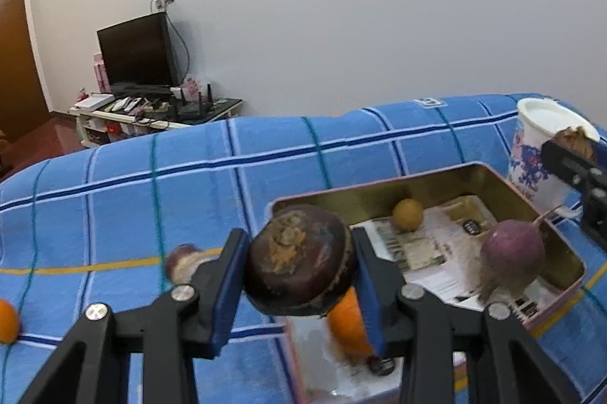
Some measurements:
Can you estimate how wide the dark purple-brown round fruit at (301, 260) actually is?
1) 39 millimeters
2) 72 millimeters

1)

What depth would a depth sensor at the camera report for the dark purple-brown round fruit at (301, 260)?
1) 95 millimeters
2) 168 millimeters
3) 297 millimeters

1)

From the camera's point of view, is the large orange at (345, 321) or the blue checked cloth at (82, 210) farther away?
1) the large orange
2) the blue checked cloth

2)

